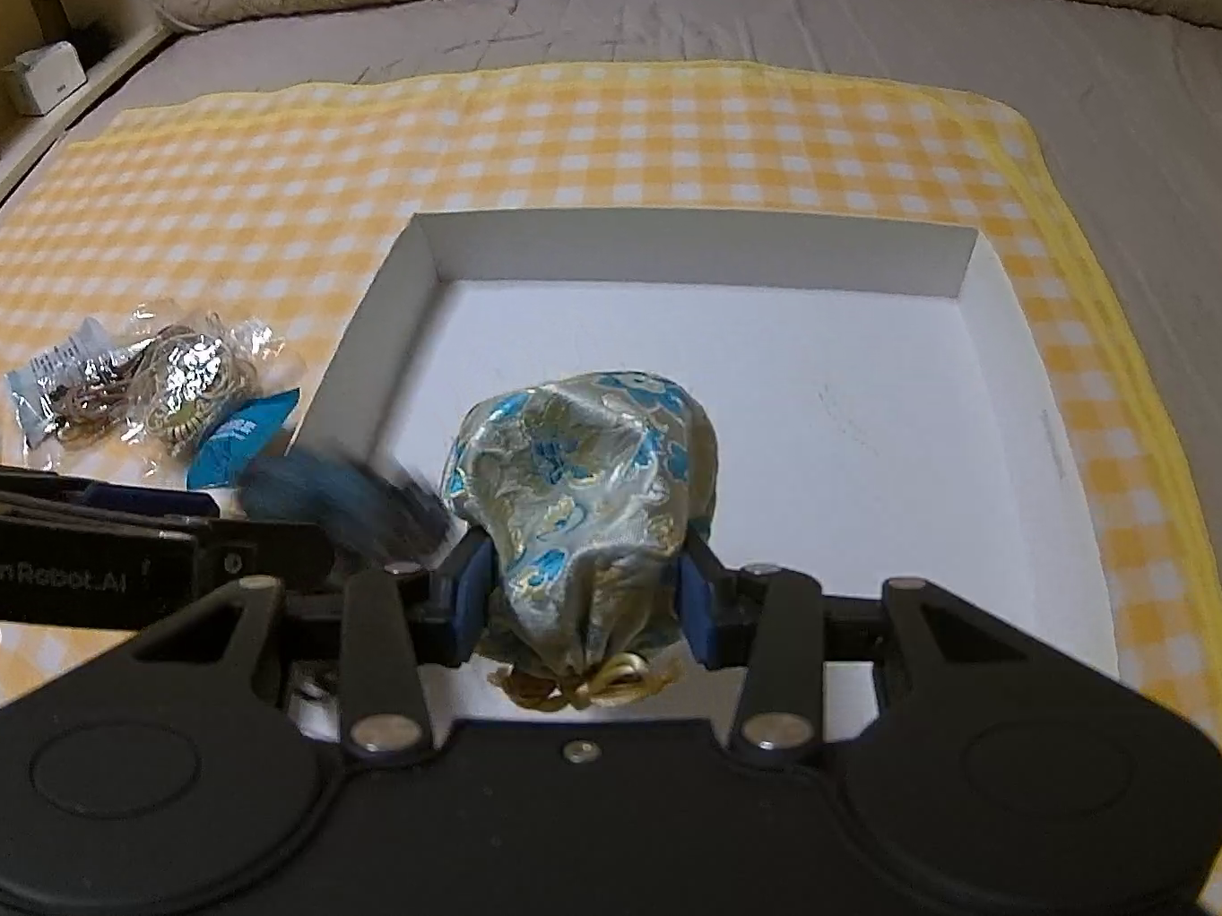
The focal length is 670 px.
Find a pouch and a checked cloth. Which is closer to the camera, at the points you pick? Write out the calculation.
Pouch: at (587, 470), depth ≈ 12.6 cm
Checked cloth: at (573, 138), depth ≈ 47.3 cm
Depths: 12.6 < 47.3
Closer to the camera: pouch
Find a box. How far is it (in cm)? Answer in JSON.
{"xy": [698, 254], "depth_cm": 34.5}
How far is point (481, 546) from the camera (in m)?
0.116
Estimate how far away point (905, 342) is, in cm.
31.7
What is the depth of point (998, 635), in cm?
6.8
